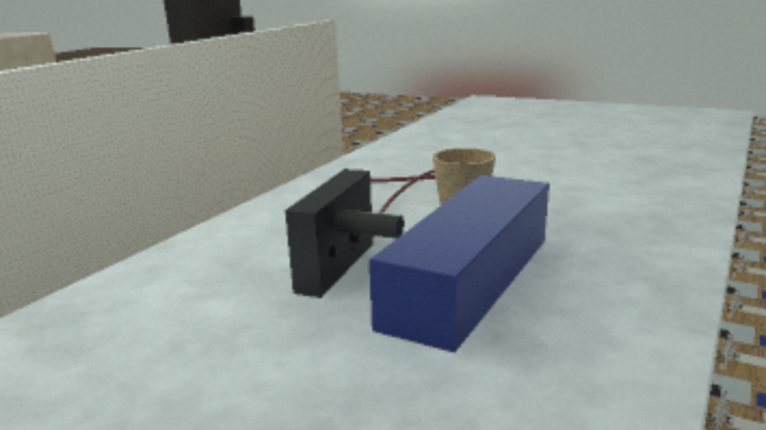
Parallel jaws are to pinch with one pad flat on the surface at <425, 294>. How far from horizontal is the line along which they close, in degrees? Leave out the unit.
0
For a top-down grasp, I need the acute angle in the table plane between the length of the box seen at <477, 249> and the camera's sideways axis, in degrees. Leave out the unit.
61
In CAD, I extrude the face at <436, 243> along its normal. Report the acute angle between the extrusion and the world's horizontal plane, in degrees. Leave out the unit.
90
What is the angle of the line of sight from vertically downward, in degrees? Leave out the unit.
70
